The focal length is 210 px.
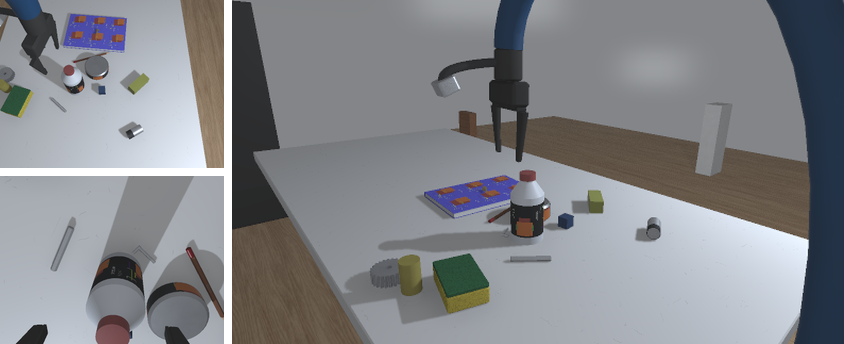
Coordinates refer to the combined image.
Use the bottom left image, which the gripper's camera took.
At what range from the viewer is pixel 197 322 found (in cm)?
28.4

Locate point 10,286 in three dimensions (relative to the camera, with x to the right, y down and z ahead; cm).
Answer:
(-15.2, 4.0, 32.7)

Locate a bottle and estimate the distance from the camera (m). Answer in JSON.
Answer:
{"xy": [116, 300], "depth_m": 0.198}

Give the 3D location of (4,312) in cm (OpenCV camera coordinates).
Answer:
(-17.1, 8.4, 34.7)

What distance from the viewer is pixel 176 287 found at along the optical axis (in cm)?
28.2

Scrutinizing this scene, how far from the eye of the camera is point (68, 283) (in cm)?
31.7

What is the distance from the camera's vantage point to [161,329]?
0.962 ft

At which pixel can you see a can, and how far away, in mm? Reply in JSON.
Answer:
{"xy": [177, 310], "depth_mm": 279}

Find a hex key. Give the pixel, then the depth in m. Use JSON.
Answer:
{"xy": [144, 253], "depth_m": 0.285}

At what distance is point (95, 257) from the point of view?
0.976ft

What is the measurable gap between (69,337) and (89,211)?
21.5 centimetres

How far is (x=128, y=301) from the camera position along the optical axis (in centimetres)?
20.0

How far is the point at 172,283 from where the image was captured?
0.296m

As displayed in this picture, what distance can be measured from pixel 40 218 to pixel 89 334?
0.198 metres

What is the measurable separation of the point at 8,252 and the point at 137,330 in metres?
0.227

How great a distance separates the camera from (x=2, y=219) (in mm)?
288

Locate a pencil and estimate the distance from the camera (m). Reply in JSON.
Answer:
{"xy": [205, 282], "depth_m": 0.290}

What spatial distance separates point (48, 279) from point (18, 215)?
9.6 cm
